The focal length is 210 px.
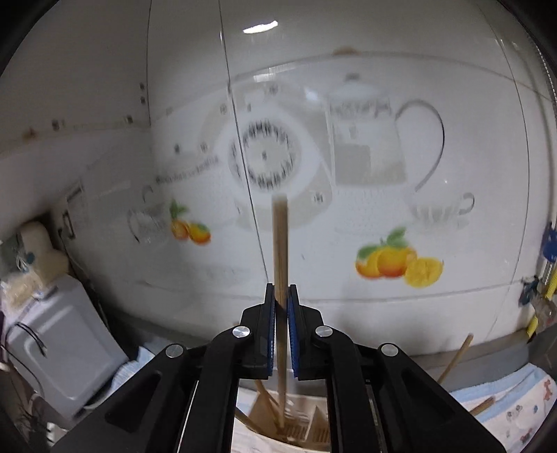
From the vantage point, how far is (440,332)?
0.201m

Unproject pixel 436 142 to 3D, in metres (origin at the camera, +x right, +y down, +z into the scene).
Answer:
(0.141, -0.084, 0.138)

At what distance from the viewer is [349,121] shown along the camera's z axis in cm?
15.8

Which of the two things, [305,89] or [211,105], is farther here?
[211,105]

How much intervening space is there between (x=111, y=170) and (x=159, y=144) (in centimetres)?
13.6

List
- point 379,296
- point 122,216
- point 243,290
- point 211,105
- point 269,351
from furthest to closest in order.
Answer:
point 122,216 > point 243,290 > point 379,296 > point 211,105 > point 269,351

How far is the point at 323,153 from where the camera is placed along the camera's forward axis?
0.175 metres

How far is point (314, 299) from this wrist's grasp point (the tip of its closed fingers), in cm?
11.9

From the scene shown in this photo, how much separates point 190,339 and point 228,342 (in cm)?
34.1

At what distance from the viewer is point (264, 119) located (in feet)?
0.584

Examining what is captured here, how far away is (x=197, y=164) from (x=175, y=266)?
0.505ft

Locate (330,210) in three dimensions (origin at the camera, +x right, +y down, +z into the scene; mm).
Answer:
(48, -24, 193)

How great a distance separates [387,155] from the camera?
159 millimetres

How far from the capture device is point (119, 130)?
0.180m

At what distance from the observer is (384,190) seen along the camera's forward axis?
17.1 centimetres

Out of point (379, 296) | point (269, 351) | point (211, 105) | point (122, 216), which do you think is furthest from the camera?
point (122, 216)

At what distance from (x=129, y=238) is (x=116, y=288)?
8.15 inches

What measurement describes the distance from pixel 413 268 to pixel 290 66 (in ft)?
0.754

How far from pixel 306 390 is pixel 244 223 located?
0.676 feet

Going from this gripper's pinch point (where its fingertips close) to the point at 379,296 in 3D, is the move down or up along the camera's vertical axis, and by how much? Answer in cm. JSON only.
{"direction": "down", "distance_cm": 2.9}

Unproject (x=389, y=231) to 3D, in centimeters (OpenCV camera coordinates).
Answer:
(10.5, -0.6, 18.2)

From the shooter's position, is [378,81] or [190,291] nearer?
[378,81]

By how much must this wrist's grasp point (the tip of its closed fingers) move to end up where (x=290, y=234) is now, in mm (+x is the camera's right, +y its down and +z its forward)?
(12, -39, 85)

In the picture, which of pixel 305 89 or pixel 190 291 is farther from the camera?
pixel 190 291

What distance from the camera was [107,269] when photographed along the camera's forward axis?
0.385m

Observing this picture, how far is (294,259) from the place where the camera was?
8.80 inches

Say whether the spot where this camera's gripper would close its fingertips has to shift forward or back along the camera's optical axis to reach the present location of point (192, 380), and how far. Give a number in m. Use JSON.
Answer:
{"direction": "back", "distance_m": 0.067}
